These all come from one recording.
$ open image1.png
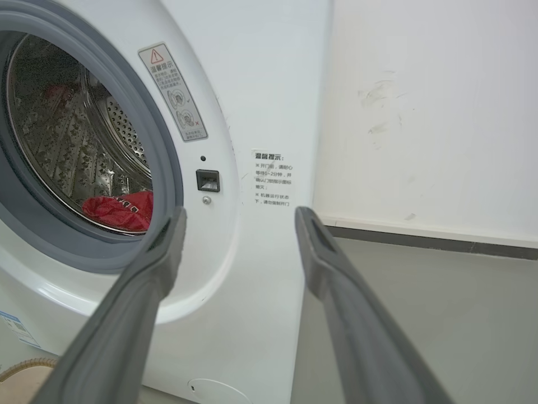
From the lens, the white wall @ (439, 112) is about 72.9 centimetres away.
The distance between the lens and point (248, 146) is 21.7 centimetres.
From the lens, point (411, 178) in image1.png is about 82.6 centimetres away.
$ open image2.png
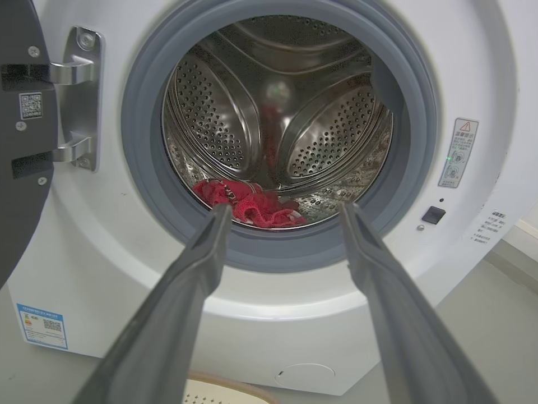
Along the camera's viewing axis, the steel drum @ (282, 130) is 68.6 centimetres out.
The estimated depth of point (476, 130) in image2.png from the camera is 27.9 centimetres.
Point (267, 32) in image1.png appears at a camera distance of 17.6 centimetres.
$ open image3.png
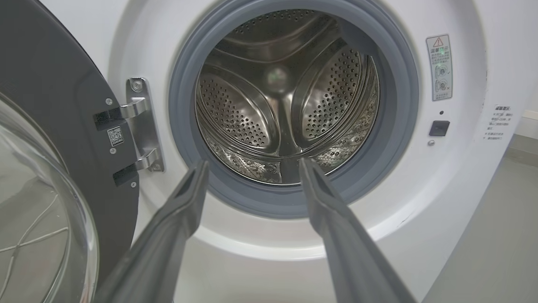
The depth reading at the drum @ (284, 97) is 70.2 centimetres.
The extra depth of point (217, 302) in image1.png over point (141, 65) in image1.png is 10.5 centimetres.
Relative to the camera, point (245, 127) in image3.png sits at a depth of 75.6 centimetres.
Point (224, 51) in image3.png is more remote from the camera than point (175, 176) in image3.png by 26.3 centimetres.
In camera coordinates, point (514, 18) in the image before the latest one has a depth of 20.7 centimetres.
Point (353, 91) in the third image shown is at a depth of 71.2 centimetres.
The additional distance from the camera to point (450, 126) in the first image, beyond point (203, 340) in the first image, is 36.4 centimetres.
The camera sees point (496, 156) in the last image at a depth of 32.9 centimetres.
